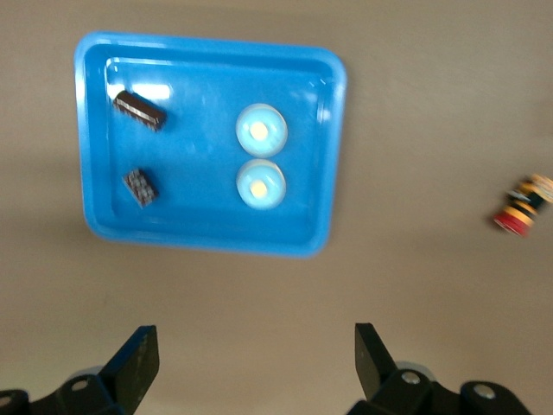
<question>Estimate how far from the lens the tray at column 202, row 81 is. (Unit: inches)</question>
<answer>17.1</answer>
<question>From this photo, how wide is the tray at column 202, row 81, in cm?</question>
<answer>33.0</answer>
